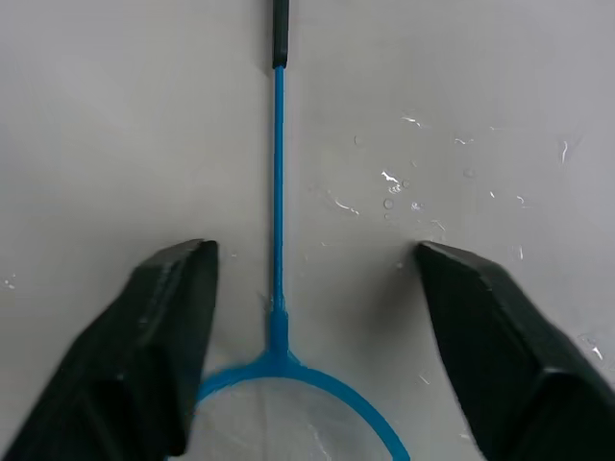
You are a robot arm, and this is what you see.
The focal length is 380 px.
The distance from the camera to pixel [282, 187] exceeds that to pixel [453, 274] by 2.1 centimetres.
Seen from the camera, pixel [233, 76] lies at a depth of 9.9 centimetres.
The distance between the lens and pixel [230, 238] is 10.0 centimetres.
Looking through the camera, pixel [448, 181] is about 10.3 centimetres away.
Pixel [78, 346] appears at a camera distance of 6.1 centimetres.
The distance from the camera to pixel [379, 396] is 10.0 centimetres.
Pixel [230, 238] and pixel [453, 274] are 5.5 centimetres apart.
